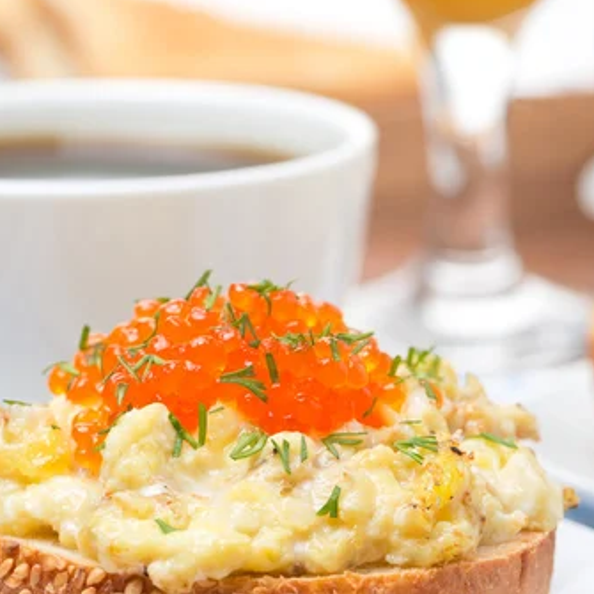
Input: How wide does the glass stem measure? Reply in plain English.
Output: The glass stem has a width of 0.020 m.
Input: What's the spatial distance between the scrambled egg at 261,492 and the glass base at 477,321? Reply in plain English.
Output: The Euclidean distance from the scrambled egg at 261,492 to the glass base at 477,321 measures 0.321 m.
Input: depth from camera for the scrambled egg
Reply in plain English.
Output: The camera sees the scrambled egg at a depth of 0.390 m.
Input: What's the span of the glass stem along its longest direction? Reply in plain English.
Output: The overall length of the glass stem works out to 0.071 m.
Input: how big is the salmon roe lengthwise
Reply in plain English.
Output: From one end to the other, the salmon roe is roughly 0.052 m.
